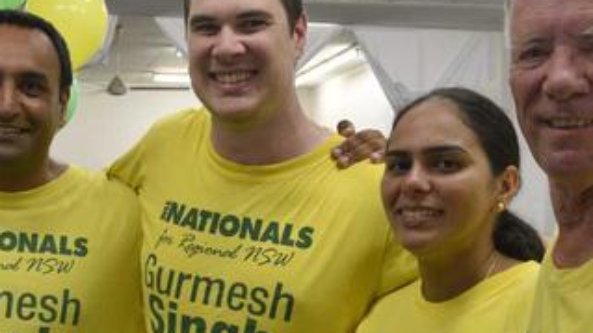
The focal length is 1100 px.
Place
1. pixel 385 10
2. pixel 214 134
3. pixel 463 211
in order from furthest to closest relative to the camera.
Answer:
1. pixel 385 10
2. pixel 214 134
3. pixel 463 211

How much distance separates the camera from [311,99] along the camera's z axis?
18305 mm

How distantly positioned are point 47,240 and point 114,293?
181 millimetres

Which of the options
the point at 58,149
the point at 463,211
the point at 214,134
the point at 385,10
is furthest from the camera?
the point at 58,149

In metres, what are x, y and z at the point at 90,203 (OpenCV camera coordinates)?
(-0.45, 0.08, 2.39)

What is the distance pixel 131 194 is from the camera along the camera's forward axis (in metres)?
2.45

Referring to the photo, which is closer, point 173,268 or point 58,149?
point 173,268

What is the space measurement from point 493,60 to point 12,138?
9345 mm

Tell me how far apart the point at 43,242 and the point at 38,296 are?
0.40ft

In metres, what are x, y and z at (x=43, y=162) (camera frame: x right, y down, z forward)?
(-0.55, -0.01, 2.37)

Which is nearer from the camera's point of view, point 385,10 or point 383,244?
point 383,244

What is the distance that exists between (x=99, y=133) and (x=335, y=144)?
15107 mm

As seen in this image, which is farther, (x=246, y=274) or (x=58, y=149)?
(x=58, y=149)

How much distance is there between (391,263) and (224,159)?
16.5 inches

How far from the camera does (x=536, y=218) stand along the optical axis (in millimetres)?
11169

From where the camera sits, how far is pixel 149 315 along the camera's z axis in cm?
232

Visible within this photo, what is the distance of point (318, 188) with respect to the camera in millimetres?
2258

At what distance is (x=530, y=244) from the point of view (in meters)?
2.11

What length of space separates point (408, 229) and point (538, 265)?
26cm

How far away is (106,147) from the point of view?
17.0 metres

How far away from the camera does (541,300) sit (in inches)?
61.3

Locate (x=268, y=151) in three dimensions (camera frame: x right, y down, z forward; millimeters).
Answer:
(-58, -31, 2302)

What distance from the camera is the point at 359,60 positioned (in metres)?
15.4
